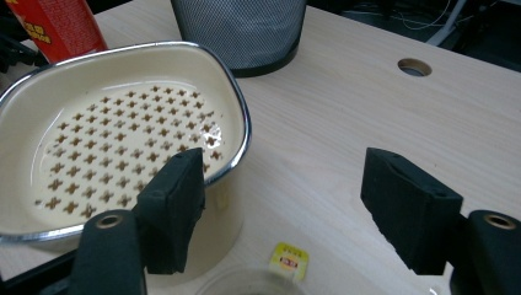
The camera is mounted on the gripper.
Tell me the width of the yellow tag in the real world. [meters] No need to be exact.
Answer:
Around 0.03 m, I'd say.
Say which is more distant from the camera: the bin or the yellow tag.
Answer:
The bin, by depth.
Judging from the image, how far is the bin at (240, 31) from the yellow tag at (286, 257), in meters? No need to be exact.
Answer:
approx 0.27 m
